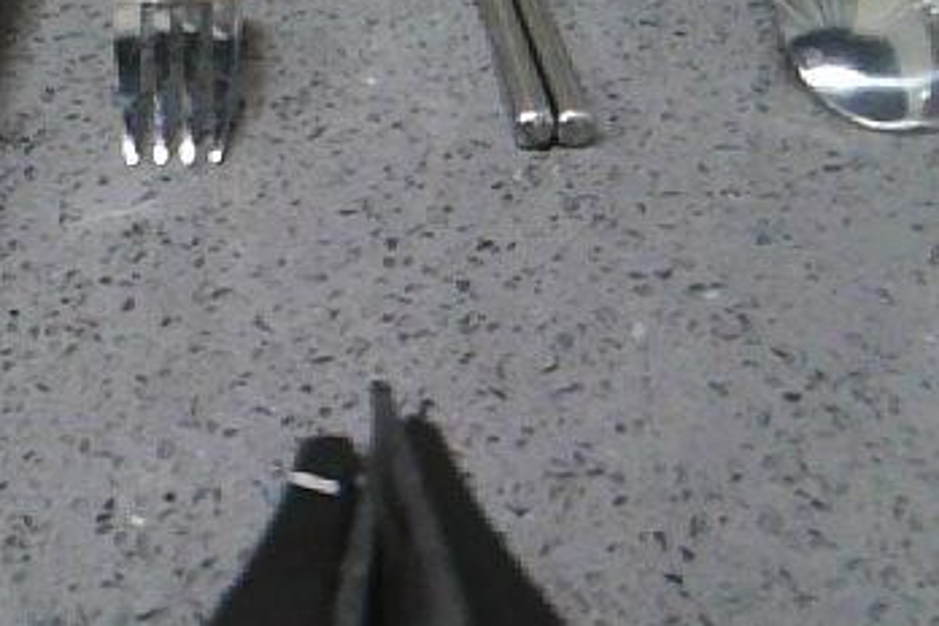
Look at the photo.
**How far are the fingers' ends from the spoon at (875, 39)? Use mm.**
About 183 millimeters

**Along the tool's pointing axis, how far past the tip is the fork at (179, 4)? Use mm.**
About 132 millimeters

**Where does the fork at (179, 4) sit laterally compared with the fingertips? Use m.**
0.035 meters to the left

